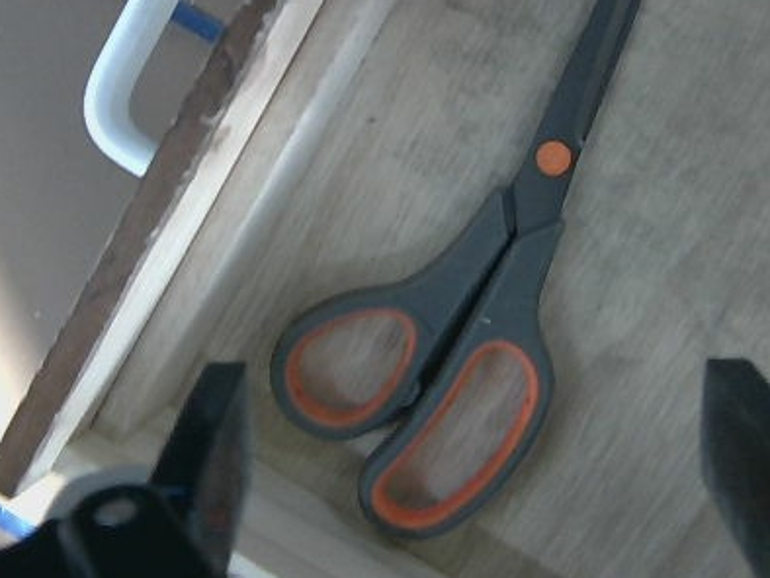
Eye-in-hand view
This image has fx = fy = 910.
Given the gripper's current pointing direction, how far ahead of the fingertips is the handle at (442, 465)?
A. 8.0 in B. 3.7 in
B
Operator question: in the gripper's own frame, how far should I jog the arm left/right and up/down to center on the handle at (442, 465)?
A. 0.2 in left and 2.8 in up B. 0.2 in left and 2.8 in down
B
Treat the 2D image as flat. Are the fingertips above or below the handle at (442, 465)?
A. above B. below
A
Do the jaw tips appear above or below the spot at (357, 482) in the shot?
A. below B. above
B
